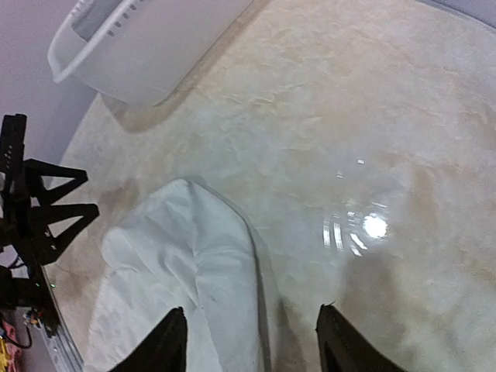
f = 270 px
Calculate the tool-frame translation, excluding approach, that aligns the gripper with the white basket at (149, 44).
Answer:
left by 0.111 metres, then up by 0.124 metres
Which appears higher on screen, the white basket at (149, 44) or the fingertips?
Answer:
the white basket at (149, 44)
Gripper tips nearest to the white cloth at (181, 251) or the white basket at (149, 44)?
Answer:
the white cloth
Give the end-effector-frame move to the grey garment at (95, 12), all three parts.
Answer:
left by 0.220 metres, then up by 0.196 metres, then forward by 0.296 metres
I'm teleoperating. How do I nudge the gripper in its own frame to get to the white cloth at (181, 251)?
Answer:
left by 0.070 metres, then down by 0.085 metres, then forward by 0.147 metres
